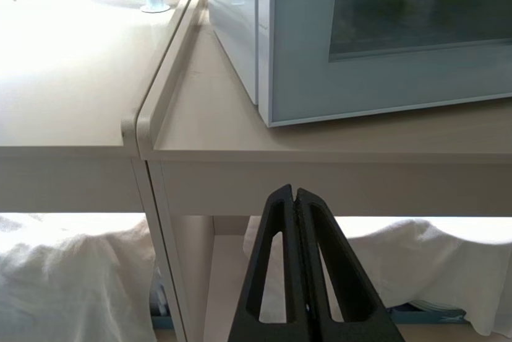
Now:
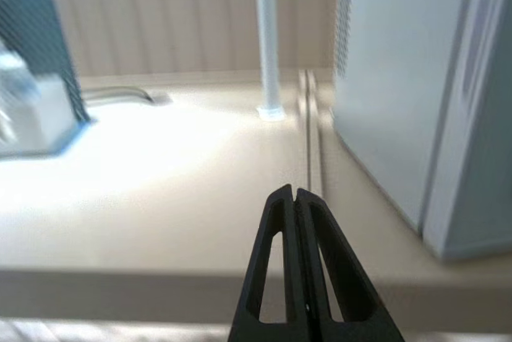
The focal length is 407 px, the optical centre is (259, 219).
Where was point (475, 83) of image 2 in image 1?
out of view
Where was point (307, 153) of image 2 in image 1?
[170, 40]
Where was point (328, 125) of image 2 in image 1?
[205, 18]
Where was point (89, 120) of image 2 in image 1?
out of view
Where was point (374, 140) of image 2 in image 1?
[229, 21]
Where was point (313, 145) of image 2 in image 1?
[180, 33]
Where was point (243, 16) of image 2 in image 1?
out of view
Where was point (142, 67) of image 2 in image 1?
out of view
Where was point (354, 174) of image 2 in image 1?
[218, 63]
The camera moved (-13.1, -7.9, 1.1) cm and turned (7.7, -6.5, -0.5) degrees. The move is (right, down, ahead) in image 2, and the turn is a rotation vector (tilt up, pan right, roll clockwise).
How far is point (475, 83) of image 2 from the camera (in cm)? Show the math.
In image 1: out of view, so can't triangulate
Depth ~ 33.8 cm
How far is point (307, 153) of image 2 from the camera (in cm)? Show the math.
In image 1: (170, 40)
Lens distortion: small
Corrected for the turn = (170, 40) rotated by (-7.7, 6.5, 0.5) degrees = (222, 104)
Disparity in x = 222 - 307 = -85 px
Pixels from centre = 222 - 259 = -37 px
Depth = (focal length * move right - pixels from centre * move ahead) / disparity = (407 * (-13.1) - (-37) * 1.1) / (-85) = (-5331.7 - (-40.7)) / (-85) = -5291 / (-85) = 62.2 cm
